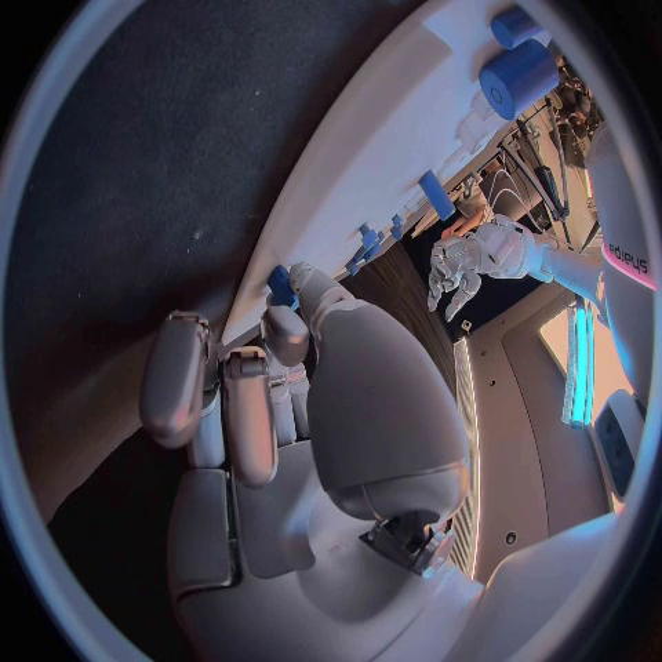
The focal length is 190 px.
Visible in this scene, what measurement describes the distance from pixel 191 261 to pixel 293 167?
0.055 m

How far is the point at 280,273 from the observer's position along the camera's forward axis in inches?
4.62

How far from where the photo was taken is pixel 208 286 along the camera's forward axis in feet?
0.290

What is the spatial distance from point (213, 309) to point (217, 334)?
40 mm

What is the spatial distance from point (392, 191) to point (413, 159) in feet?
0.085

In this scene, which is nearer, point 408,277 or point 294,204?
point 294,204

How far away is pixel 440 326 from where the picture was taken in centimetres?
236.0

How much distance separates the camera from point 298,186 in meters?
0.068

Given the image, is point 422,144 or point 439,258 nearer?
point 422,144

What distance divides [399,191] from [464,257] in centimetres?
27.8

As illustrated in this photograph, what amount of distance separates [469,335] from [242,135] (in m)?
3.136

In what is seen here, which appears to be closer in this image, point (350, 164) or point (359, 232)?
point (350, 164)

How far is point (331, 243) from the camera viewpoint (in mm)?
116

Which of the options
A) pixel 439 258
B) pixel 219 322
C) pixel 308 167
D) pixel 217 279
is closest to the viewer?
pixel 308 167

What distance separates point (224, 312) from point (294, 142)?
10.5 centimetres

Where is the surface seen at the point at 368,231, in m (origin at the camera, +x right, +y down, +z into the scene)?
(0.032, -0.060, 0.131)

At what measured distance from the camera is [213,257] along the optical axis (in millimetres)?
75

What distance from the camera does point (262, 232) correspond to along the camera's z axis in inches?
3.43

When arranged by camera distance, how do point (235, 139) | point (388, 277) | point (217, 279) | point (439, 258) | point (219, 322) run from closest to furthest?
point (235, 139), point (217, 279), point (219, 322), point (439, 258), point (388, 277)

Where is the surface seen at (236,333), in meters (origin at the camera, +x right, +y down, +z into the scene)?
(-0.085, 0.002, 0.165)

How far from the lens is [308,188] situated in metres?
0.067

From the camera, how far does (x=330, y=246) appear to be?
119 millimetres

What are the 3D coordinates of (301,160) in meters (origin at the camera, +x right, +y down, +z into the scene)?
(-0.010, -0.055, 0.064)
